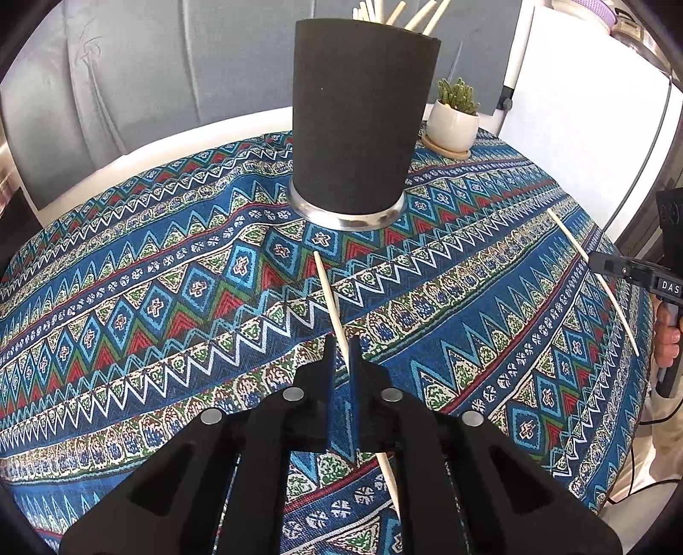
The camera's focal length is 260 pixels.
Operator: What is the depth value of the black holder located at column 363, row 115?
Robot: about 146 mm
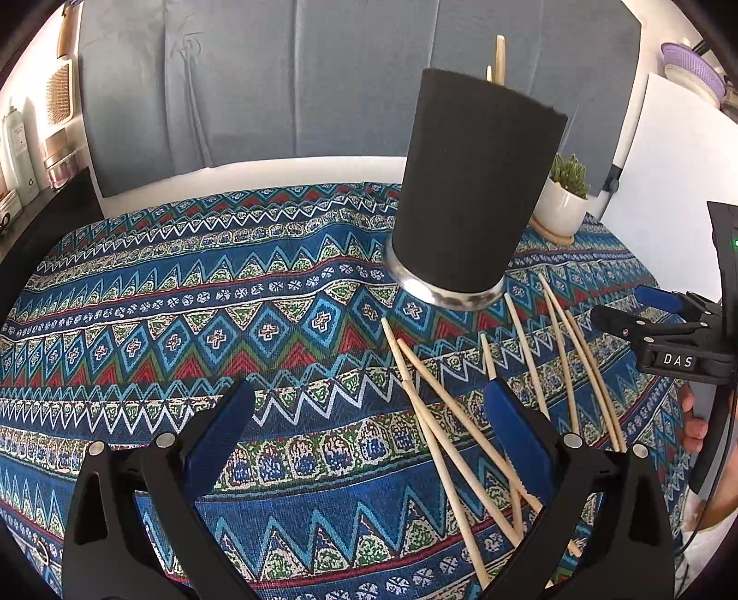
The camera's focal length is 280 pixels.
Operator: What is the depth value of the tall black cup located at column 475, row 194?
Robot: about 158 mm
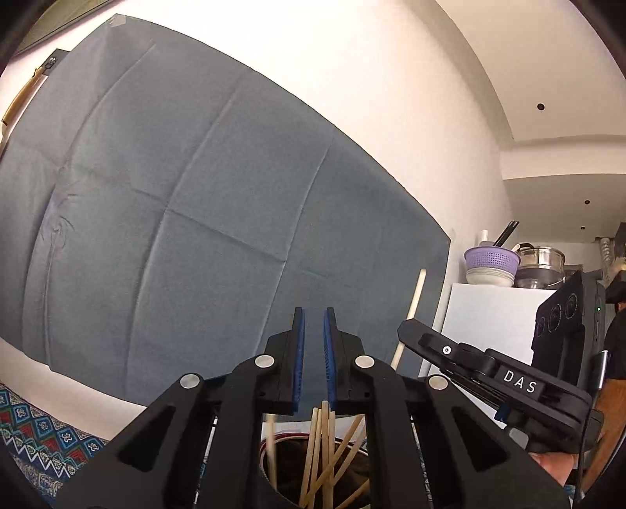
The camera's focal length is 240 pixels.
Operator: What is the depth value of the white fridge located at column 493, row 325?
Robot: about 597 mm
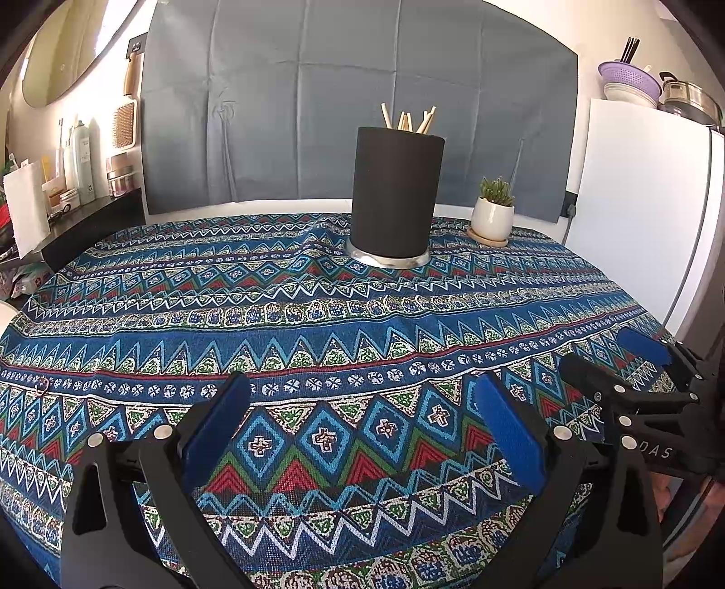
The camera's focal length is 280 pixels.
Operator: What is the depth value of the point at column 291, row 405?
Robot: about 160 mm
